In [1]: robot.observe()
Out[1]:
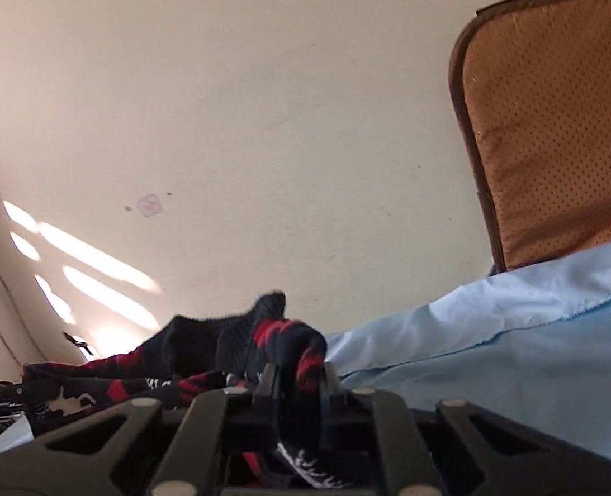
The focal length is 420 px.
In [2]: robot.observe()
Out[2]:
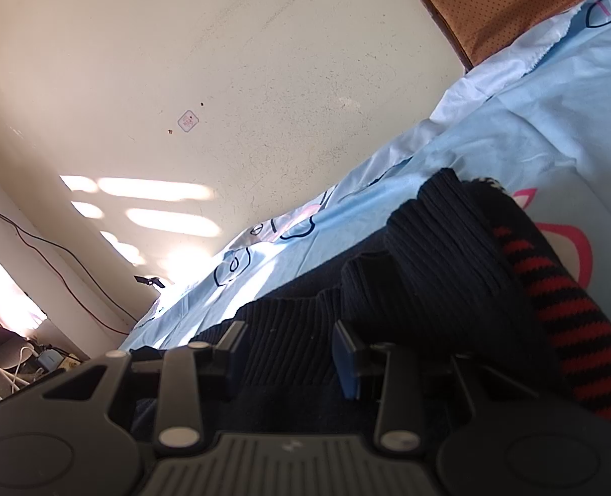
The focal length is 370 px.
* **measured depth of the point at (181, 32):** 14.8 inches
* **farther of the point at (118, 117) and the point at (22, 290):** the point at (22, 290)
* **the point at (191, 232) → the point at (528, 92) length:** 19.4 inches
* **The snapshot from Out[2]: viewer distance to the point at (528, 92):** 9.9 inches
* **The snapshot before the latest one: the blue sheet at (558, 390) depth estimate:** 8.1 inches
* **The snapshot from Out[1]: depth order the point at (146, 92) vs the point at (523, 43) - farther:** the point at (146, 92)
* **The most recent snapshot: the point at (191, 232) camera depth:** 22.1 inches
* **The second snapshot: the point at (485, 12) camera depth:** 10.5 inches
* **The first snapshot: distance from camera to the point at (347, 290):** 14.4 inches
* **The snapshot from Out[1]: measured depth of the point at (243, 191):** 14.3 inches
